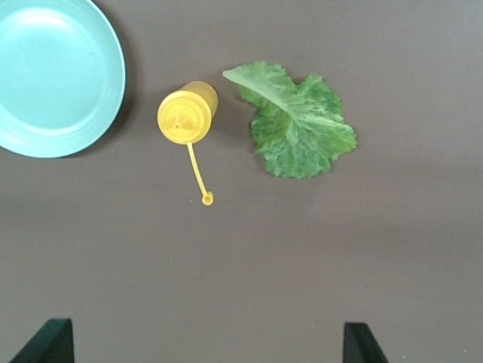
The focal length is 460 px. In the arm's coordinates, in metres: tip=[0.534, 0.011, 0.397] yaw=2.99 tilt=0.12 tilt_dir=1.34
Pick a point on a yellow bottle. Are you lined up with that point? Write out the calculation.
Yellow bottle: at (187, 109)
Going straight down, the gripper lands at: (232, 137)
Error right in the image ≈ -0.034 m
Error up in the image ≈ 0.051 m
Image right, in the arm's axes = (cos(yaw), sin(yaw)) = (cos(2.99), sin(2.99)) = (-0.989, 0.151)
Image up, in the arm's axes = (-sin(yaw), cos(yaw)) = (-0.151, -0.989)
Move = error right × image right + error up × image up = -0.034 × (-0.989, 0.151) + 0.051 × (-0.151, -0.989) = (0.026, -0.056) m
Goal = tip + move = (0.534, 0.011) + (0.026, -0.056) = (0.560, -0.045) m
Length of the move = √(0.026² + (-0.056)²) = 0.062 m
Lined up (within 0.02 m)? 0.062 ≥ 0.02, so no
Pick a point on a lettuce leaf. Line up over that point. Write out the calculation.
Lettuce leaf: at (302, 133)
Going straight down, the gripper lands at: (232, 137)
Error right in the image ≈ 0.081 m
Error up in the image ≈ 0.007 m
Image right, in the arm's axes = (cos(yaw), sin(yaw)) = (cos(2.99), sin(2.99)) = (-0.989, 0.151)
Image up, in the arm's axes = (-sin(yaw), cos(yaw)) = (-0.151, -0.989)
Move = error right × image right + error up × image up = 0.081 × (-0.989, 0.151) + 0.007 × (-0.151, -0.989) = (-0.081, 0.005) m
Goal = tip + move = (0.534, 0.011) + (-0.081, 0.005) = (0.453, 0.016) m
Length of the move = √((-0.081)² + 0.005²) = 0.081 m
Lined up to begin with (within 0.02 m)? 0.081 ≥ 0.02, so no
